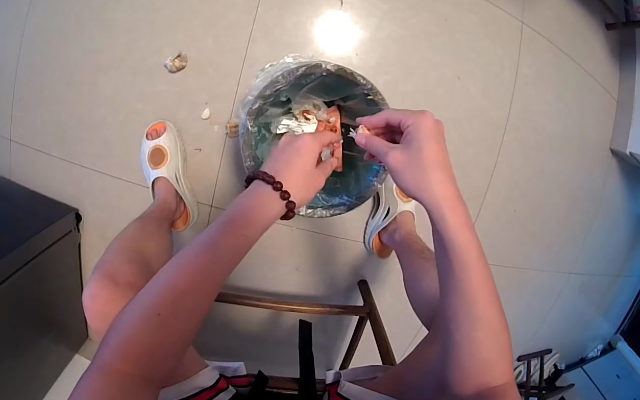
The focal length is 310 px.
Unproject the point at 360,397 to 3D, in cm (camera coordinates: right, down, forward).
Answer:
(7.9, 31.1, 42.3)

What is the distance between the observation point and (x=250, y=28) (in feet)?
2.219

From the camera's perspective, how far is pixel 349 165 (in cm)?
66.8

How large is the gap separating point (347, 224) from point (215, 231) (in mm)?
604

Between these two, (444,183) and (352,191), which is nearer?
(444,183)

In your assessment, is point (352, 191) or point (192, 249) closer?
point (192, 249)

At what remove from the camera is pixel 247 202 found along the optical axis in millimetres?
310

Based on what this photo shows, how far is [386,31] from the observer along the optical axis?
2.352 ft

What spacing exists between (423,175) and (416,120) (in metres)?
0.058

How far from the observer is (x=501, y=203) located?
0.883m

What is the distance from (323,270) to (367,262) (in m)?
0.132

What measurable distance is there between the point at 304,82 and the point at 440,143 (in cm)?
27.9

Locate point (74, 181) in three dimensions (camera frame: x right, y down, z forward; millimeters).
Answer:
(-737, -33, 738)

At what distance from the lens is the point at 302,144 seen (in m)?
0.353

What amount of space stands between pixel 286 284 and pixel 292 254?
0.109 metres

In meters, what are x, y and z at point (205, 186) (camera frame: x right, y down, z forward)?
(-0.299, -0.032, 0.788)

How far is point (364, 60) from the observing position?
735 millimetres

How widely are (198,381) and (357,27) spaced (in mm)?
813

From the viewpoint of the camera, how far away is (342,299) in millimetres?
974

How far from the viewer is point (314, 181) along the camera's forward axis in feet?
1.185
